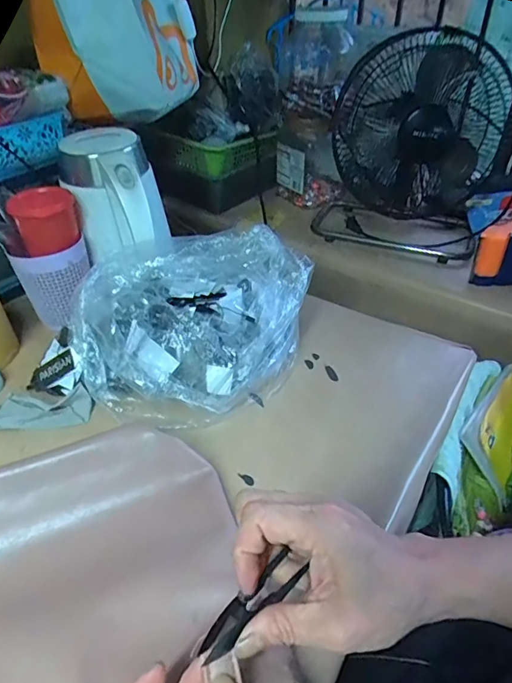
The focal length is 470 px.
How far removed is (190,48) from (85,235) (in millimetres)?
437

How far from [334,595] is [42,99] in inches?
26.18

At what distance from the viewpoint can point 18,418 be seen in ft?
1.700

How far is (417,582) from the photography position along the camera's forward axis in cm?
25.7

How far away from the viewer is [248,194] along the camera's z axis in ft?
3.448

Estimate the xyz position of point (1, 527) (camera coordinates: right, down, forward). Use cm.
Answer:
(-21.8, 15.9, 40.1)

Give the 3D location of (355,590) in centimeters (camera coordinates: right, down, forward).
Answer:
(5.3, 13.2, 24.8)

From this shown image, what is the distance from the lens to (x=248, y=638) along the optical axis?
0.816ft

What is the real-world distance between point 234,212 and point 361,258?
0.282 m

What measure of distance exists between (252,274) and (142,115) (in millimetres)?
361

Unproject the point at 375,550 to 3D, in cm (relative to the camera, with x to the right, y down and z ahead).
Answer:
(6.5, 11.4, 25.6)

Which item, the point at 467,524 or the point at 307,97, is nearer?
the point at 467,524

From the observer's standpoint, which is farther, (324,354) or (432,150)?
(432,150)

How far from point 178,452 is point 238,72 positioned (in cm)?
81.8

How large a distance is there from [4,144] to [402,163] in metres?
0.613

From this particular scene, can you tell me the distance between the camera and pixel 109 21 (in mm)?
629

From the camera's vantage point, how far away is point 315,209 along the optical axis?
0.981 m

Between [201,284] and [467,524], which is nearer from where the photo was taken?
[467,524]

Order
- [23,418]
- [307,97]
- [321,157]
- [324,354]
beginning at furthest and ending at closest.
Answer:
[321,157]
[307,97]
[324,354]
[23,418]

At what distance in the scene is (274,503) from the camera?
26.5 centimetres

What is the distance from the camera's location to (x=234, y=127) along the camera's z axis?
96.0 cm

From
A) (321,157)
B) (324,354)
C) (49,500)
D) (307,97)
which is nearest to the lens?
(49,500)

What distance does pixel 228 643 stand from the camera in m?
0.250
